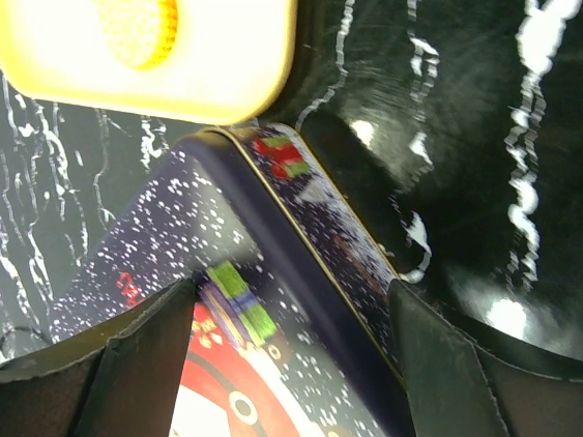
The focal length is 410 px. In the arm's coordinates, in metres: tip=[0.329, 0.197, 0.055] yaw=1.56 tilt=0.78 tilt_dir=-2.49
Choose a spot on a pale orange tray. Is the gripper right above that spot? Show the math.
Pale orange tray: pixel (225, 68)
Going straight down, the gripper lands at: (290, 289)
Error right in the picture: about -0.057 m
Error up in the picture: about 0.082 m
Picture right, in the arm's axes = (cos(yaw), sin(yaw)) = (cos(1.56), sin(1.56)) = (0.011, 1.000)
Picture up, in the arm's axes = (-sin(yaw), cos(yaw)) = (-1.000, 0.011)
Move = error right * picture right + error up * picture up = -0.057 * (0.011, 1.000) + 0.082 * (-1.000, 0.011) = (-0.083, -0.056) m
Target = tip + move = (0.329, 0.197) + (-0.083, -0.056) = (0.246, 0.141) m
Length of the move = sqrt((-0.083)^2 + (-0.056)^2) = 0.100 m
Lined up (within 0.02 m)? 0.100 >= 0.02, so no
